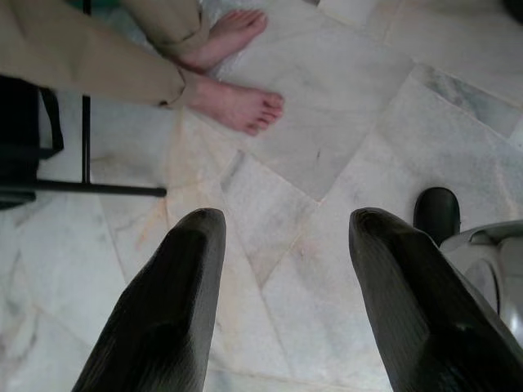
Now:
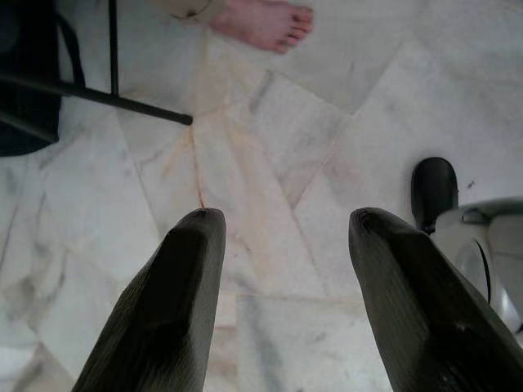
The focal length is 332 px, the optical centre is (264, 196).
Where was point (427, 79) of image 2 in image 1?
[389, 172]
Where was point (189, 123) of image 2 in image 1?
[163, 195]
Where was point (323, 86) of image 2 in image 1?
[291, 171]
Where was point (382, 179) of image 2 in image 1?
[345, 265]
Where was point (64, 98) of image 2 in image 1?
[42, 158]
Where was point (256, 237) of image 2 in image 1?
[225, 312]
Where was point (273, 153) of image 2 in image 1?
[243, 232]
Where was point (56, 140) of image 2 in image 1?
[33, 200]
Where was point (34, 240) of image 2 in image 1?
[7, 298]
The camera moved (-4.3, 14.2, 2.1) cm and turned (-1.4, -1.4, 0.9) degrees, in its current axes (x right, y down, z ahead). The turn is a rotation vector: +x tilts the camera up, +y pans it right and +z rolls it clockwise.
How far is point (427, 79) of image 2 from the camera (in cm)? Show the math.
Same point in image 1: (389, 172)
Lens distortion: small
Corrected for the turn = (389, 172) rotated by (1.4, 1.4, -0.9) degrees = (398, 162)
Disparity in y = 162 - 79 = 83 px
Pixels from centre = 162 - 196 = -34 px
Depth = (focal length * move down - pixels from centre * move ahead) / disparity = (332 * 14.2 - (-34) * 2.1) / 83 = (4714.4 - (-71.4)) / 83 = 4785.8 / 83 = 57.7 cm
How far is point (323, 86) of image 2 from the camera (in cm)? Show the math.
Same point in image 1: (291, 171)
Lens distortion: small
Corrected for the turn = (291, 171) rotated by (1.4, 1.4, -0.9) degrees = (299, 162)
Disparity in y = 162 - 86 = 76 px
Pixels from centre = 162 - 196 = -34 px
Depth = (focal length * move down - pixels from centre * move ahead) / disparity = (332 * 14.2 - (-34) * 2.1) / 76 = (4714.4 - (-71.4)) / 76 = 4785.8 / 76 = 63.0 cm
